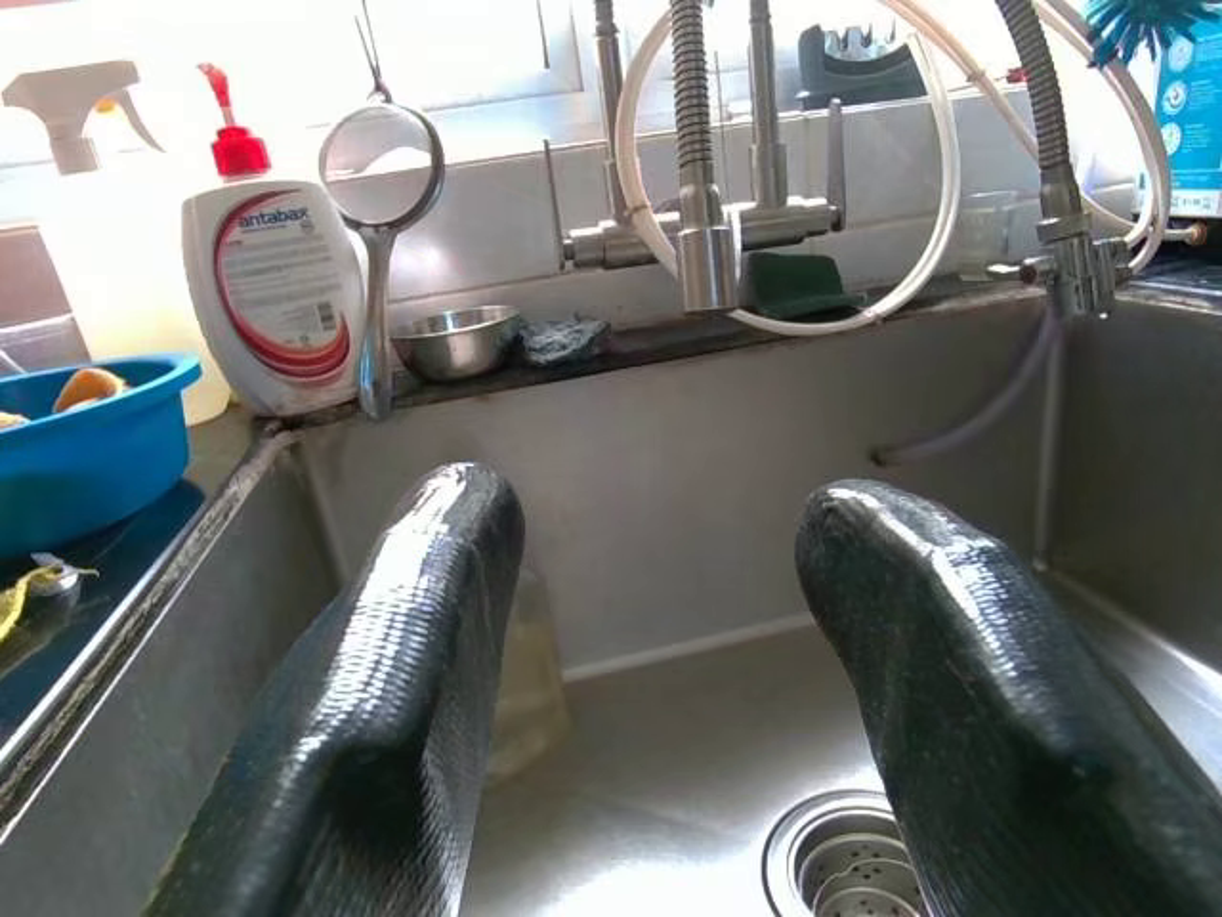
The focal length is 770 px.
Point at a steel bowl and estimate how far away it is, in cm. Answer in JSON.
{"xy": [464, 342], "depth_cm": 47.9}
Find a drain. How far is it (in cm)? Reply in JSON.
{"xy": [833, 854], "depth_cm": 42.6}
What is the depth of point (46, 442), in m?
0.295
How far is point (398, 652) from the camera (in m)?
0.060
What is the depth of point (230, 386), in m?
0.493
